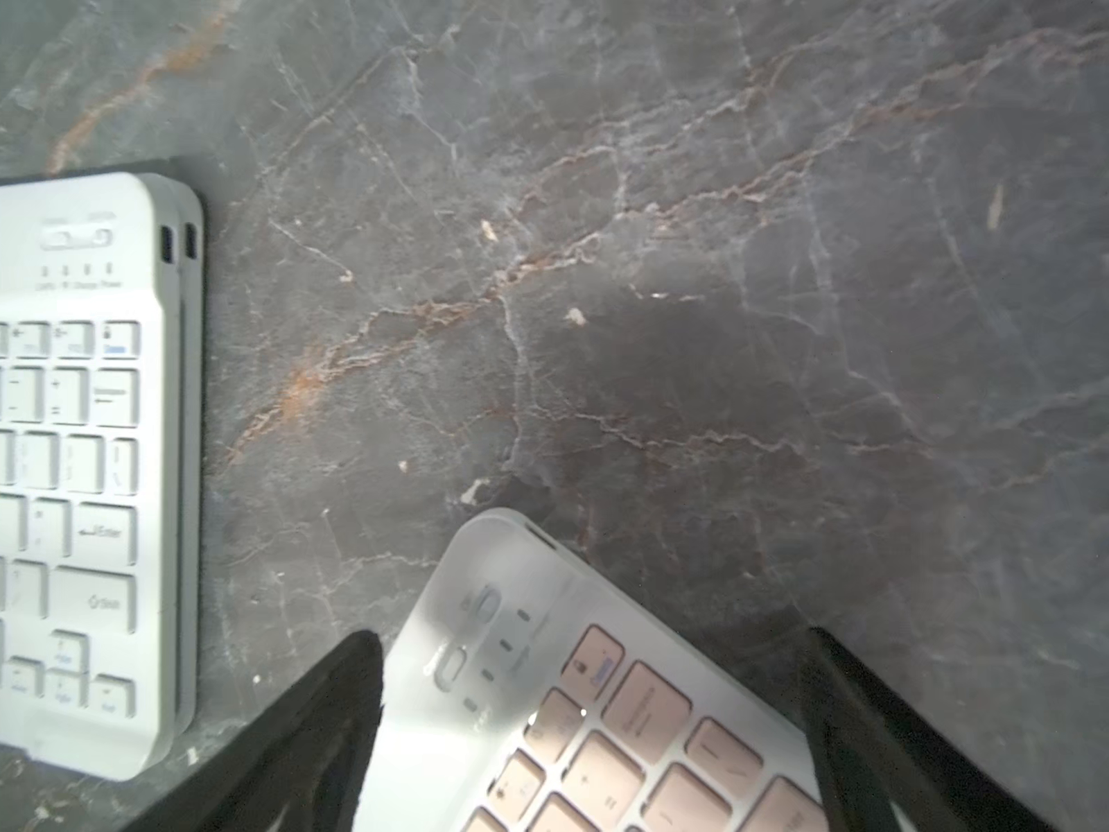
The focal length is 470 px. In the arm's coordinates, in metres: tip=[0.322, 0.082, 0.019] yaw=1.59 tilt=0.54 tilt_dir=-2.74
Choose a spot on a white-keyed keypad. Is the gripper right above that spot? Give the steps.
White-keyed keypad: at (39, 405)
Spot straight below the gripper: (605, 637)
Gap right in the image ~ -0.169 m
Gap up in the image ~ 0.050 m
Image right, in the arm's axes = (cos(yaw), sin(yaw)) = (cos(1.59), sin(1.59)) = (-0.019, 1.000)
Image up, in the arm's axes = (-sin(yaw), cos(yaw)) = (-1.000, -0.019)
Move = gap right * image right + gap up * image up = -0.169 * (-0.019, 1.000) + 0.050 * (-1.000, -0.019) = (-0.047, -0.170) m
New position = tip + move = (0.322, 0.082) + (-0.047, -0.170) = (0.275, -0.088) m
Distance to move = sqrt((-0.047)**2 + (-0.170)**2) = 0.176 m
Lined up (within 0.02 m)? 0.176 >= 0.02, so no
